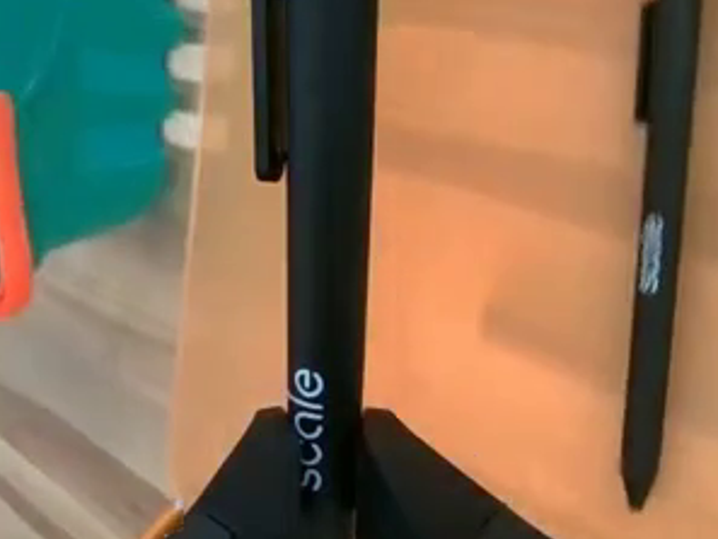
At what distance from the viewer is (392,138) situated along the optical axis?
25.7 centimetres

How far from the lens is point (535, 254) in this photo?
236mm

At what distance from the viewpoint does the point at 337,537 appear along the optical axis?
101 mm

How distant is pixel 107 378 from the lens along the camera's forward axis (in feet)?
1.22

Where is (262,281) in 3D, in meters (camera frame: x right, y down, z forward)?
(-0.031, 0.004, 0.241)

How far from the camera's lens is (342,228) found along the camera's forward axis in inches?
3.66

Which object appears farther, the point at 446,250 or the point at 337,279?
the point at 446,250

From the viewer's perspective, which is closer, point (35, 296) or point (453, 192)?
point (453, 192)

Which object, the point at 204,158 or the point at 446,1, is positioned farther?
the point at 204,158

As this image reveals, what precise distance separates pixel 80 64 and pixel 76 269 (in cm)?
15.2

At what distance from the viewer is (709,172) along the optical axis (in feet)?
0.69

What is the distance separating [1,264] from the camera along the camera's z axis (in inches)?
9.38

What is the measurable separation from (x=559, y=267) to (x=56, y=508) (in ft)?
1.06

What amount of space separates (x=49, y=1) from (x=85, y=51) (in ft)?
0.08

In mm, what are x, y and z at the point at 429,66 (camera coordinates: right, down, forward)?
(20, -61, 246)

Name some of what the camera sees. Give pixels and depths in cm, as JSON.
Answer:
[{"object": "black pen", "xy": [329, 143], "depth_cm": 9.0}]

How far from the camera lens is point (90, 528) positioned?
400 millimetres

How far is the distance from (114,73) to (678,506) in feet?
0.72
